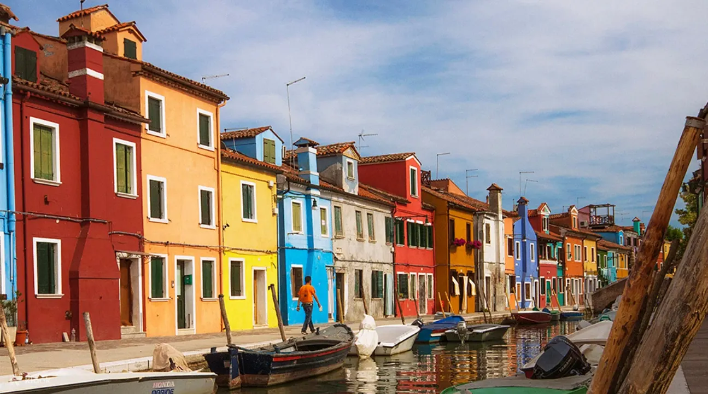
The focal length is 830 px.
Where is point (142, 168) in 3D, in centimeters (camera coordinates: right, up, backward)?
(-599, 80, -2369)

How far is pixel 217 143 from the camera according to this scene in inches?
1072

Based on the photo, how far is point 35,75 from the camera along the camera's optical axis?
2134cm

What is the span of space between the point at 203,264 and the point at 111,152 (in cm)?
537

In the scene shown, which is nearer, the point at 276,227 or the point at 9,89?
the point at 9,89

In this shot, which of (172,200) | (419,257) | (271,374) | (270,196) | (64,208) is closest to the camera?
(271,374)

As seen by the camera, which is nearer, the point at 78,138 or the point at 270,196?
the point at 78,138

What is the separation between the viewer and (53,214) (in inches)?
795

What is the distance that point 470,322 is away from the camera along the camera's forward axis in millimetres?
38844

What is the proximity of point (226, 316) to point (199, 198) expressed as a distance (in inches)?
334

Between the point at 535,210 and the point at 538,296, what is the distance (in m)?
7.03

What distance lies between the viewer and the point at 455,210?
148 feet

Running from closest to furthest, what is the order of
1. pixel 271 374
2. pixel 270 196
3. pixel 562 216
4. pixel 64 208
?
pixel 271 374, pixel 64 208, pixel 270 196, pixel 562 216

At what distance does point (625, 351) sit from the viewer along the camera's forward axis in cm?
593

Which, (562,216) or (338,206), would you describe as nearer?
(338,206)

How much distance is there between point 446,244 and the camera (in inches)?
1735

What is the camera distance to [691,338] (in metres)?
5.21

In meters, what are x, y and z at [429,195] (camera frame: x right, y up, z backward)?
(4.01, 0.07, -44.38)

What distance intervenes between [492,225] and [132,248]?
31.3 m

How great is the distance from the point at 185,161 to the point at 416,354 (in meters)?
9.14

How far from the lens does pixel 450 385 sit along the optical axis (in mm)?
17344

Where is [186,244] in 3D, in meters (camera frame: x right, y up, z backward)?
(-5.07, -1.43, -25.28)

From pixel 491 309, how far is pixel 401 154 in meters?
13.2
